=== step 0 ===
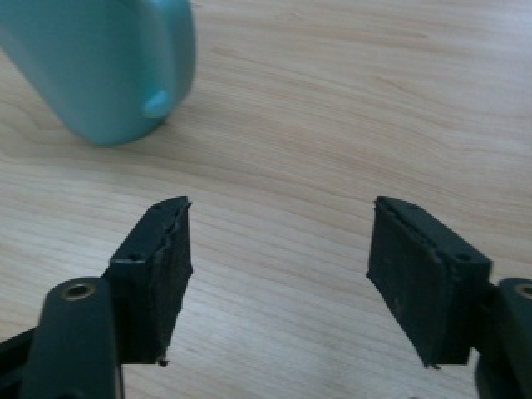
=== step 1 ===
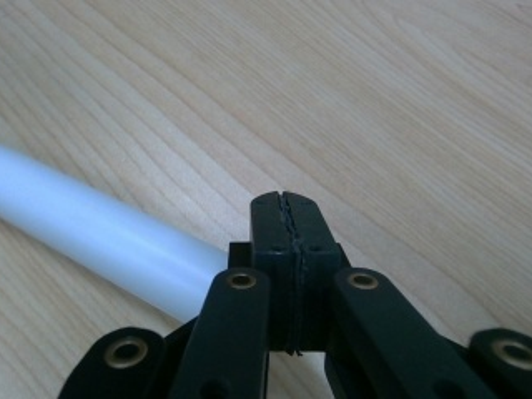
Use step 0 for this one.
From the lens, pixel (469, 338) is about 0.07 m away.
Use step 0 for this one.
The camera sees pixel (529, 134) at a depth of 0.20 m.
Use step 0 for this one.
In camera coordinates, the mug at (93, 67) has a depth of 0.16 m.
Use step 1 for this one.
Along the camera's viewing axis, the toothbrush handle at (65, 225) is 0.12 m out.
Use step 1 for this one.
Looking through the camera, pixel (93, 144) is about 0.15 m away.
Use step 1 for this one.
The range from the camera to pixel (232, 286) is 0.07 m.
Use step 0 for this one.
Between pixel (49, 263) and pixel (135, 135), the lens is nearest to pixel (49, 263).
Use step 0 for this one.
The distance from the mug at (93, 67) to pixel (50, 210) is 0.08 m.
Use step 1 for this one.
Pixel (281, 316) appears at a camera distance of 0.08 m.
